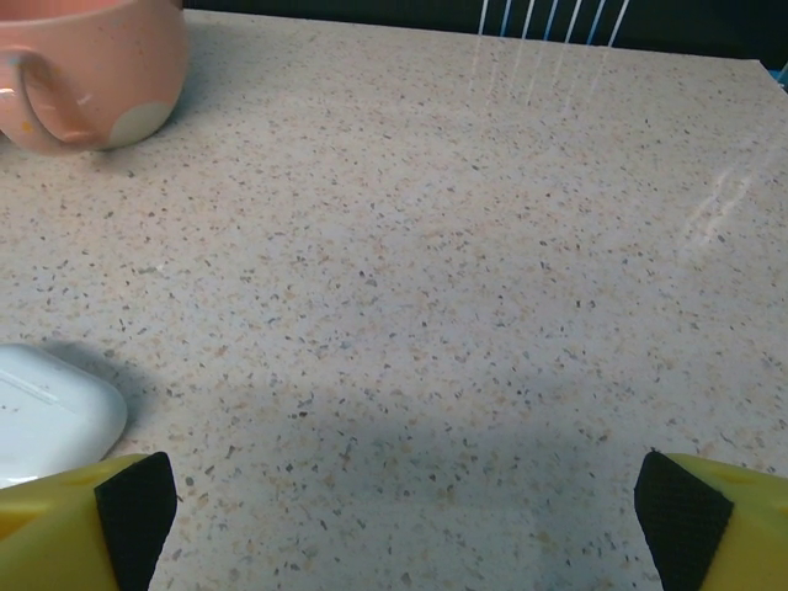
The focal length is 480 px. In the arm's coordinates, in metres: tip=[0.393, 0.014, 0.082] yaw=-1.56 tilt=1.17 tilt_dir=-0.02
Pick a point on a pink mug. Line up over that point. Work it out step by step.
Pink mug: pixel (86, 68)
Where the gripper would land: (385, 564)
Gap right in the picture ≈ -0.142 m
Gap up in the picture ≈ 0.187 m
Picture right, in the arm's axes = (cos(yaw), sin(yaw)) = (cos(-1.56), sin(-1.56)) = (0.011, -1.000)
Picture up, in the arm's axes = (-sin(yaw), cos(yaw)) = (1.000, 0.011)
Move = gap right · picture right + gap up · picture up = -0.142 · (0.011, -1.000) + 0.187 · (1.000, 0.011) = (0.185, 0.144) m
New position = tip + move = (0.393, 0.014) + (0.185, 0.144) = (0.578, 0.158) m
Distance to move = √(0.185² + 0.144²) = 0.234 m
Lined up before moving (within 0.02 m)? 0.234 ≥ 0.02, so no
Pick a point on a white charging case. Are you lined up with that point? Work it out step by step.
White charging case: pixel (51, 411)
Where the gripper would land: (385, 564)
Gap right in the picture ≈ -0.108 m
Gap up in the picture ≈ 0.037 m
Picture right, in the arm's axes = (cos(yaw), sin(yaw)) = (cos(-1.56), sin(-1.56)) = (0.011, -1.000)
Picture up, in the arm's axes = (-sin(yaw), cos(yaw)) = (1.000, 0.011)
Move = gap right · picture right + gap up · picture up = -0.108 · (0.011, -1.000) + 0.037 · (1.000, 0.011) = (0.036, 0.108) m
New position = tip + move = (0.393, 0.014) + (0.036, 0.108) = (0.429, 0.122) m
Distance to move = √(0.036² + 0.108²) = 0.114 m
Lined up (within 0.02 m)? 0.114 ≥ 0.02, so no
